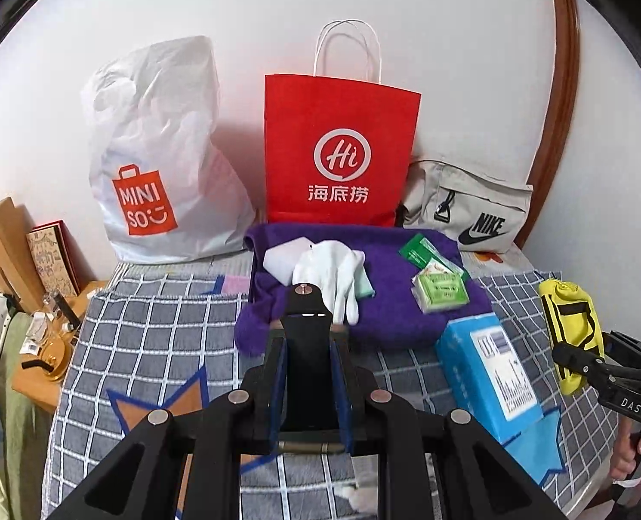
Operator: Do you think the spot at (321, 217) or the spot at (305, 147) is closer to the camera?
(A) the spot at (305, 147) (B) the spot at (321, 217)
Robot: A
Operator: Which of the spot at (352, 161) and the spot at (457, 142) is the camera farther from?
(A) the spot at (352, 161) (B) the spot at (457, 142)
Robot: B
Operator: What's the 3D distance the spot at (352, 161) to the spot at (305, 147)?
(A) 39.1 cm (B) 7.5 cm (C) 22.5 cm (D) 13.0 cm
Robot: B
Operator: Which is nearer to us in this shot, the spot at (472, 278) or the spot at (119, 409)?
(A) the spot at (119, 409) (B) the spot at (472, 278)
Robot: A
Operator: How far from the camera would you say the spot at (278, 421) is?
(A) 5.1 cm (B) 7.2 cm
Robot: B
Operator: Can you measure the spot at (457, 142) to the spot at (278, 421)?
(A) 221.9 cm (B) 117.6 cm (C) 62.3 cm (D) 33.0 cm
Robot: C
Operator: Let me check the distance from the spot at (472, 278) to the spot at (321, 217).
(A) 29.9 cm (B) 15.4 cm
Robot: A
